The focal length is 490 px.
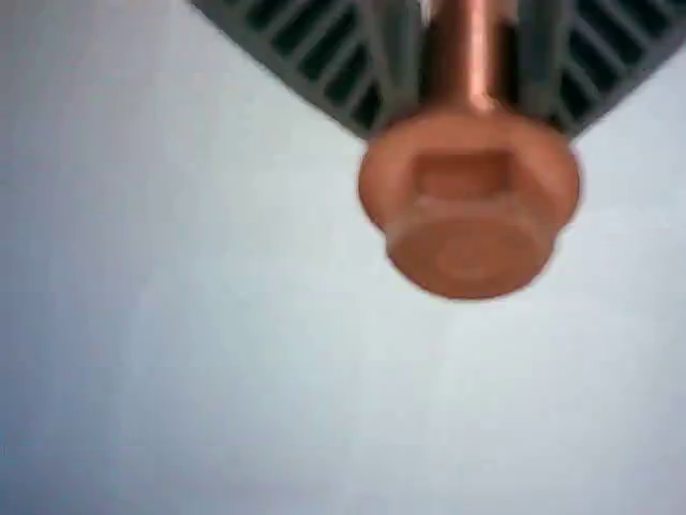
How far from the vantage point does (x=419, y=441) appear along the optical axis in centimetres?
24.4

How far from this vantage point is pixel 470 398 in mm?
239

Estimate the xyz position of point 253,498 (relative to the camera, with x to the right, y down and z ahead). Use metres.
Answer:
(-0.040, 0.126, 0.251)

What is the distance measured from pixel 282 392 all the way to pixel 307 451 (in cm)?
3.4

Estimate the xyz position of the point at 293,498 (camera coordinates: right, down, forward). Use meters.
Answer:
(-0.020, 0.126, 0.251)

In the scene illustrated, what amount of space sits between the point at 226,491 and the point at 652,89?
270 mm

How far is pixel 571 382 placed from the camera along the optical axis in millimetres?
235

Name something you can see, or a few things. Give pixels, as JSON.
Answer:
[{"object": "copper bolt", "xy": [468, 204]}]

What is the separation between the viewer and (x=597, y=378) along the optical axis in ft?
0.770

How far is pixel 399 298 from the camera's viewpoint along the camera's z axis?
228 millimetres

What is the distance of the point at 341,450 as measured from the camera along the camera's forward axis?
0.803 feet

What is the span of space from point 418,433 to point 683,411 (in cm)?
13.0

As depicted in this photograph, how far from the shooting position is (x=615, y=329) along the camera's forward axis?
229 mm

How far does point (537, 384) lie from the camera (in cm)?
23.6
